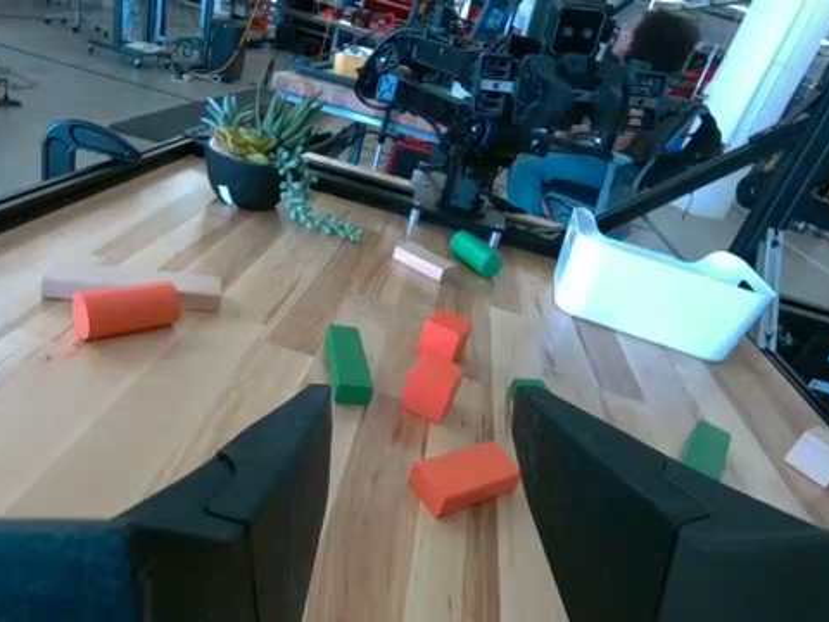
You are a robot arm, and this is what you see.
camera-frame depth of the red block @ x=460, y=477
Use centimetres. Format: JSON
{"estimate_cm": 31.0}
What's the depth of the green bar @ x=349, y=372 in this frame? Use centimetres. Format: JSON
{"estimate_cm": 37.5}
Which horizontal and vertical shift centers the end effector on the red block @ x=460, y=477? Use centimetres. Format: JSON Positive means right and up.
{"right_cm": 3.3, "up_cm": -13.4}
